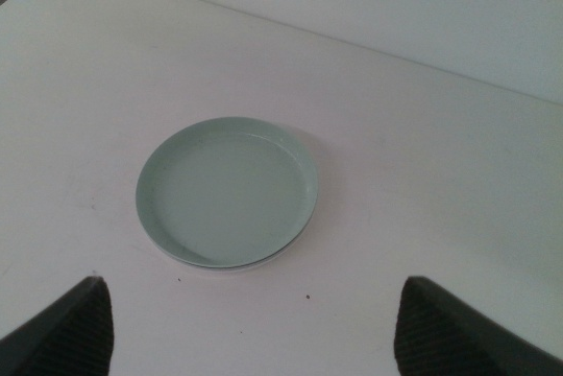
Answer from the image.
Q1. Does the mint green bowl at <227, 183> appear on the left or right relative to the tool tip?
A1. left

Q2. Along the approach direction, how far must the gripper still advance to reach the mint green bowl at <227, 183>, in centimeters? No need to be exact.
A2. 37 cm

